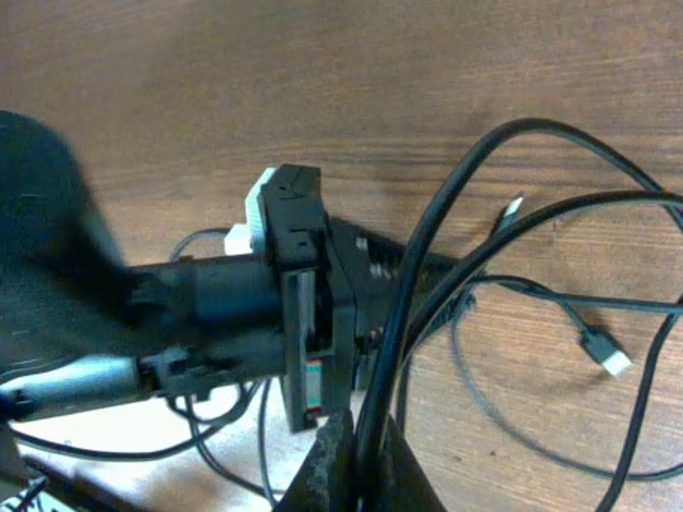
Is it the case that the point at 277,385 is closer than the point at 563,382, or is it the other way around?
the point at 563,382

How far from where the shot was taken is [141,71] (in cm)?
47.4

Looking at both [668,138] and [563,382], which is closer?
[668,138]

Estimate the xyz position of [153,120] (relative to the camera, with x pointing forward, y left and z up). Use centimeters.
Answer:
(46.5, 17.6, 12.7)

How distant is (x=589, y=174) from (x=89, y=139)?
0.492m

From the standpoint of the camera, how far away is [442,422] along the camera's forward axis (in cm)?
30.3

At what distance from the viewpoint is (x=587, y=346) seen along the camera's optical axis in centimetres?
24.9

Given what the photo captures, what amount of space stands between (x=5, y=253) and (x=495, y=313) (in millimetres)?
240

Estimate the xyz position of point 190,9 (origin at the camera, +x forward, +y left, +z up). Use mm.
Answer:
(433, 132, 217)

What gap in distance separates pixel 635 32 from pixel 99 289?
0.269 metres

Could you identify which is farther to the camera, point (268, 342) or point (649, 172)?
point (649, 172)

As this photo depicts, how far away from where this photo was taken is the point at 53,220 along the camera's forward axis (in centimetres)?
11.9

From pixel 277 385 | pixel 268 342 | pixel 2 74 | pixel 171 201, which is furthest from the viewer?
pixel 2 74

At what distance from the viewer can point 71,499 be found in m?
0.531

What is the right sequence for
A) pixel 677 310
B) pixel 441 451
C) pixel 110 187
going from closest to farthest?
pixel 677 310 → pixel 441 451 → pixel 110 187

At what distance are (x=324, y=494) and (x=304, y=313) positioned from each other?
119 millimetres

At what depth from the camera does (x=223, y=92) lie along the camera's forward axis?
41.0 cm

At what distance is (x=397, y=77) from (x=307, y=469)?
29.1 centimetres

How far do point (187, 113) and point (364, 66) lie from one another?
185 millimetres

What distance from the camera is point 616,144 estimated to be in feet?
0.799

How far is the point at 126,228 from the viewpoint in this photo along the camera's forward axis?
19.34 inches

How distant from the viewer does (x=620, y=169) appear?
0.243m

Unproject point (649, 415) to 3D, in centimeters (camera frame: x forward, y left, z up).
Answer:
(23.8, -15.7, -8.1)
